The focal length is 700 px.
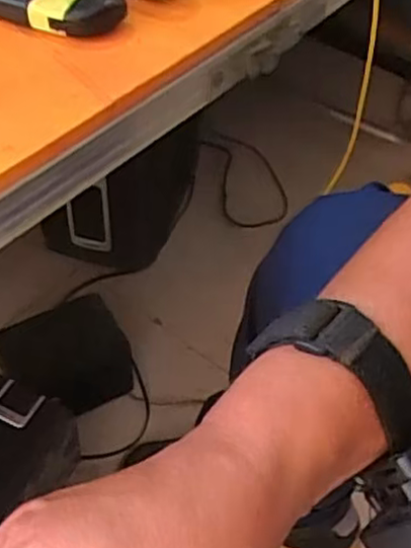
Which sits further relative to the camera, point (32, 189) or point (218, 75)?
point (218, 75)

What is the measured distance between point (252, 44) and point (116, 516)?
0.332m

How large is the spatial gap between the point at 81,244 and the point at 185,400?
276mm

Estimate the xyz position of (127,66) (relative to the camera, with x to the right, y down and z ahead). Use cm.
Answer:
(-4.3, -11.2, 39.6)

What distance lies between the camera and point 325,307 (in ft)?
0.878

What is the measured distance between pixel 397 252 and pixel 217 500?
5.00 inches

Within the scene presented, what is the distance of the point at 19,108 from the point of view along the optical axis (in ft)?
1.191

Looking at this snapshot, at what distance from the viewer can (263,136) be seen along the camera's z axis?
1077 millimetres

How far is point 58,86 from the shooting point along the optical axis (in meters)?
0.379

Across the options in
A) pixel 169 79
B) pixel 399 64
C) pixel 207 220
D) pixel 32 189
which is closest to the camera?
pixel 32 189

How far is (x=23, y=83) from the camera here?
0.381 metres

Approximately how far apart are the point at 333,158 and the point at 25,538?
994mm

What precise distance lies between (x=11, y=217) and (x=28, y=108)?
0.056 m

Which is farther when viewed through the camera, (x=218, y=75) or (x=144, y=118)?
(x=218, y=75)

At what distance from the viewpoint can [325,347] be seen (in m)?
0.256

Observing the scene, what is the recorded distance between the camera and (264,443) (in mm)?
233

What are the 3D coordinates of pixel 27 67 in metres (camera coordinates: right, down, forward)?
(-0.097, -0.112, 0.393)

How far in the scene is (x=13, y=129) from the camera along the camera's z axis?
1.154 feet

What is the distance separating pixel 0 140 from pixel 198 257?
0.756 m

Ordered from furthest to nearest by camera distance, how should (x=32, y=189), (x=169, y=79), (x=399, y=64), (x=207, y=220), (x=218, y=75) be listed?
(x=399, y=64) > (x=207, y=220) > (x=218, y=75) > (x=169, y=79) > (x=32, y=189)

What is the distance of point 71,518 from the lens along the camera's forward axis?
0.204 meters

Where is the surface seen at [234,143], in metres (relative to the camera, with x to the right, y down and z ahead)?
(0.041, -0.188, 1.060)
